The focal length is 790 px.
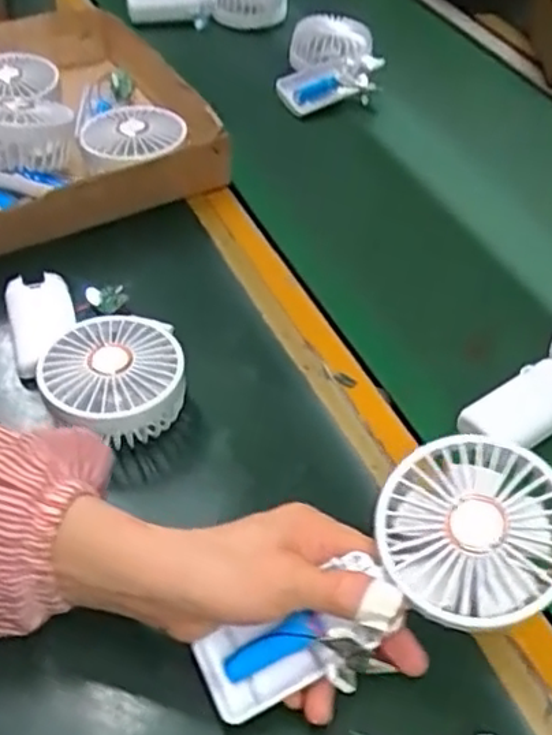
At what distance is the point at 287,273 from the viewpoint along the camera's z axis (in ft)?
2.056

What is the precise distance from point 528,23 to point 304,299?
60.4 cm

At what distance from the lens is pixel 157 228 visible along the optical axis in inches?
26.01

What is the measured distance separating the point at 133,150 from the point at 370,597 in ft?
1.520

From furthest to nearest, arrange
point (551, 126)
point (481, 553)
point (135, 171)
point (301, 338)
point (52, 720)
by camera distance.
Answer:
1. point (551, 126)
2. point (135, 171)
3. point (301, 338)
4. point (52, 720)
5. point (481, 553)

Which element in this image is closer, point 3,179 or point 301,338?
point 301,338

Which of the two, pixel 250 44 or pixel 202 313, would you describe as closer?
pixel 202 313

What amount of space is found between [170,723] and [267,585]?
103mm

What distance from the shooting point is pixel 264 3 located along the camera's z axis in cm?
97.6

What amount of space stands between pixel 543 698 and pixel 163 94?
1.996 ft

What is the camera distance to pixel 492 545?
0.339 m

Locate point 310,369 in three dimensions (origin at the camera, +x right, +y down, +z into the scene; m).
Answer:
(0.024, 0.002, 0.547)

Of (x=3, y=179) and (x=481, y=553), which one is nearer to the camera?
(x=481, y=553)

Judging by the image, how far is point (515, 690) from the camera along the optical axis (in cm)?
38.2

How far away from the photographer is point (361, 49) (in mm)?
884

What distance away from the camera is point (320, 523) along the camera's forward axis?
0.365m

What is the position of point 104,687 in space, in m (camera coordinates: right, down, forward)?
(-0.087, 0.162, 0.389)

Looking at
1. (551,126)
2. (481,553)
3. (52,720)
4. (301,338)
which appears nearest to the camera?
(481,553)

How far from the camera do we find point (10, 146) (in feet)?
2.102

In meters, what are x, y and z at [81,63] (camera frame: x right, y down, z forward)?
(-0.206, -0.322, 0.872)

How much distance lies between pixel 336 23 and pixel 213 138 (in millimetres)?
313

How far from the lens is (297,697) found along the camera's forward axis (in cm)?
35.4

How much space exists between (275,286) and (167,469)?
18.7 centimetres
